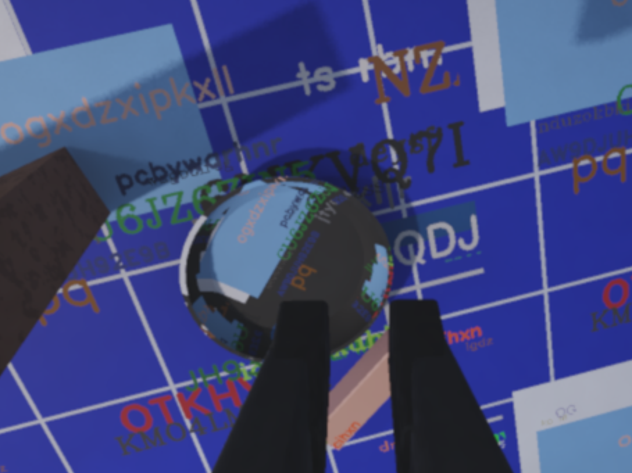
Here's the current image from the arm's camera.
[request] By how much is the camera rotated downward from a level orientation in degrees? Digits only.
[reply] 66
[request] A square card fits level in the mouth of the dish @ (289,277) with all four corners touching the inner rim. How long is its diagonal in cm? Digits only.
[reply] 7.6
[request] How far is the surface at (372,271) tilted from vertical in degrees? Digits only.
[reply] 41
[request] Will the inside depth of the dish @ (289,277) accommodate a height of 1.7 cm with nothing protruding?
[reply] no
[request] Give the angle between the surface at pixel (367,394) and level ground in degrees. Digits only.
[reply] 0
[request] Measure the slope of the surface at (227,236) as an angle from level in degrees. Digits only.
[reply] 0
